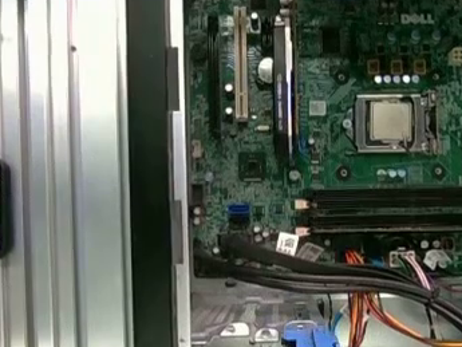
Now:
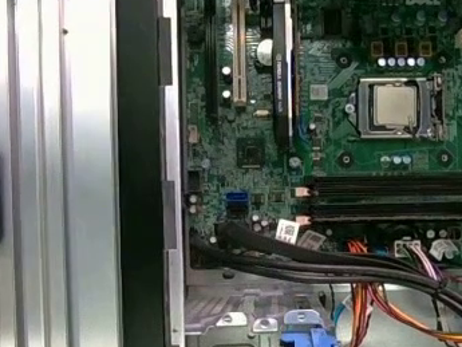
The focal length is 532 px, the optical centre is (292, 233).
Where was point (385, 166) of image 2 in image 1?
[381, 179]
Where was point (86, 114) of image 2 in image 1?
[94, 128]
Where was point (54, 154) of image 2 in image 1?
[63, 167]
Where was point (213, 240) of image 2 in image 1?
[216, 250]
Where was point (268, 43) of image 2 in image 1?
[269, 61]
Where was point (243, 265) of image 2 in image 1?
[244, 276]
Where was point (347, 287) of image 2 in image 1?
[344, 296]
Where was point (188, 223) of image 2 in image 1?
[192, 234]
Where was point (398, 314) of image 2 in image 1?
[393, 322]
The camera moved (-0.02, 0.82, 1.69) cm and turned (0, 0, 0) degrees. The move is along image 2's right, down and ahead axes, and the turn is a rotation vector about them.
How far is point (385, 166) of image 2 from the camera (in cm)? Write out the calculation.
In image 1: (381, 179)
Lens distortion: small
Corrected for the turn = (381, 179) rotated by (0, 0, 0) degrees = (381, 179)
Shift in y = 179 - 166 = 13 px
Pixels from centre = 179 - 233 = -54 px
Depth = (focal length · move down - pixels from centre · move ahead) / shift = (532 · 0.82 - (-54) · 1.69) / 13 = (436.24 - (-91.26)) / 13 = 527.5 / 13 = 40.6 cm
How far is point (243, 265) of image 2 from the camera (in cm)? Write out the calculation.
In image 1: (244, 276)
Lens distortion: small
Corrected for the turn = (244, 276) rotated by (0, 0, 0) degrees = (244, 276)
Shift in y = 276 - 265 = 11 px
Pixels from centre = 276 - 233 = 43 px
Depth = (focal length · move down - pixels from centre · move ahead) / shift = (532 · 0.82 - 43 · 1.69) / 11 = (436.24 - 72.67) / 11 = 363.57 / 11 = 33.1 cm
